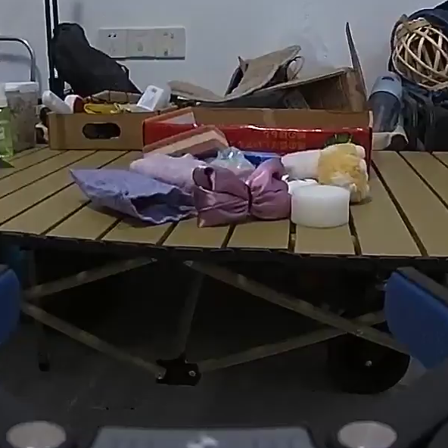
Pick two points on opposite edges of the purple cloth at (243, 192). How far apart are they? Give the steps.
Actual size ≈ 9.8 cm
Edges: (193, 199), (287, 187)
Size in the image = sqrt((287 - 193)^2 + (199 - 187)^2) = 95 px
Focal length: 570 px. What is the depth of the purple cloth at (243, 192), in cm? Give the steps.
Distance = focal length * actual size / size in the image = 570 * 9.8 / 95 = 58.8 cm
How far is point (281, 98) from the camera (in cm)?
104.3
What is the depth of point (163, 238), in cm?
51.9
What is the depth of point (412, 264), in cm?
44.8
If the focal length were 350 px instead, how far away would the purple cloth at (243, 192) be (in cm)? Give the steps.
Distance = focal length * actual size / size in the image = 350 * 9.8 / 95 = 36.1 cm
